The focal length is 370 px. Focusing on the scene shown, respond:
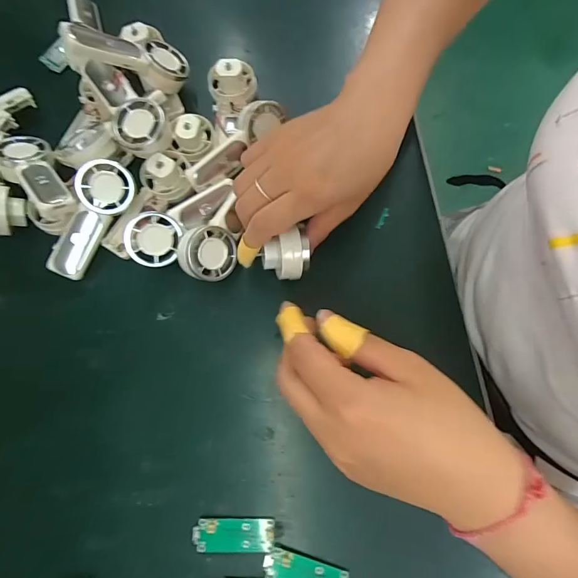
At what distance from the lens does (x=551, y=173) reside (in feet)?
0.591

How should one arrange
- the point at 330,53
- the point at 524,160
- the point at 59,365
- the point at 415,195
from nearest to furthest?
1. the point at 59,365
2. the point at 415,195
3. the point at 524,160
4. the point at 330,53

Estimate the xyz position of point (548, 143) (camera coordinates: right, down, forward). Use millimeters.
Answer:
(129, -72, 183)

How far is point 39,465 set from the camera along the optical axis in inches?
10.07

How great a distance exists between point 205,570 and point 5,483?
0.153 m

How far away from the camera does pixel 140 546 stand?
0.780ft

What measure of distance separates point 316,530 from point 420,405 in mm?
135

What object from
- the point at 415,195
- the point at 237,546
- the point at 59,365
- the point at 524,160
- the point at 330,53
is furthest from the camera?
the point at 330,53

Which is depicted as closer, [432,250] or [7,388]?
[7,388]

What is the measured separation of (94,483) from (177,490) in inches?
2.23

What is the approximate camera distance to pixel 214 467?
25.0 centimetres

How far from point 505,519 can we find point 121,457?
0.751 ft

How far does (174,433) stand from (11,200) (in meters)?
0.216

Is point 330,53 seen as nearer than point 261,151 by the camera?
No

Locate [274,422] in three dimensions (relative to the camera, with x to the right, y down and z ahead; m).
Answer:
(-0.010, 0.092, 0.254)

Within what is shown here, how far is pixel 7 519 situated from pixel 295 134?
32.3 cm

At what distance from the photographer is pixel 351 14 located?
717 mm

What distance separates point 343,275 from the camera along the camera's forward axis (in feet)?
1.240

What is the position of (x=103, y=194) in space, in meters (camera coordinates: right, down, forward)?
(-0.139, -0.071, 0.274)

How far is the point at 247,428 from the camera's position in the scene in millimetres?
254

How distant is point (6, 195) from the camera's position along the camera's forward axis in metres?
0.280

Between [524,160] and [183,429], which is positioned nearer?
[183,429]

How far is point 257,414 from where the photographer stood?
25.7 cm
